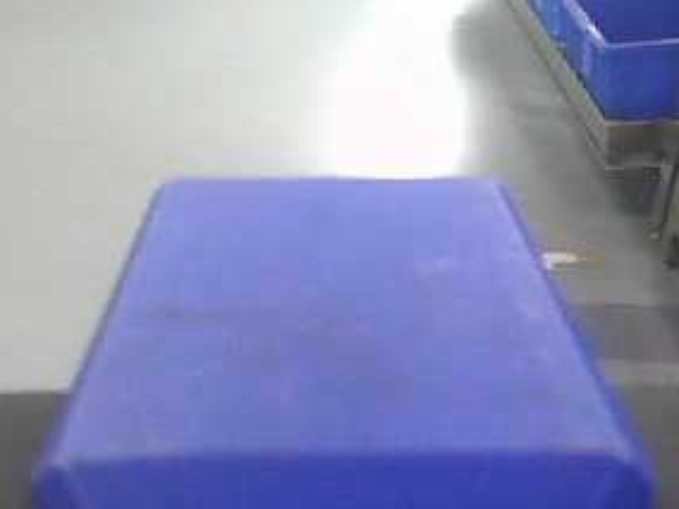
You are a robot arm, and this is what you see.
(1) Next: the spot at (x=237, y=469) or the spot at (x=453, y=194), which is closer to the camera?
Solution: The spot at (x=237, y=469) is the nearer one.
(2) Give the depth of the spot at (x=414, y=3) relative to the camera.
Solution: Maybe 3.59 m.
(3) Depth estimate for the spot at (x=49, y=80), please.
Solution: Approximately 2.79 m.
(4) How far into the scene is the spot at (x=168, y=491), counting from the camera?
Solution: 0.07 m.
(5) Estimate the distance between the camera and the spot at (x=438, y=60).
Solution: Its depth is about 3.15 m.
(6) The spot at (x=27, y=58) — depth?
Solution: Maybe 2.90 m.
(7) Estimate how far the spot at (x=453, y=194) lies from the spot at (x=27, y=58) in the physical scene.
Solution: About 2.94 m, straight-line.
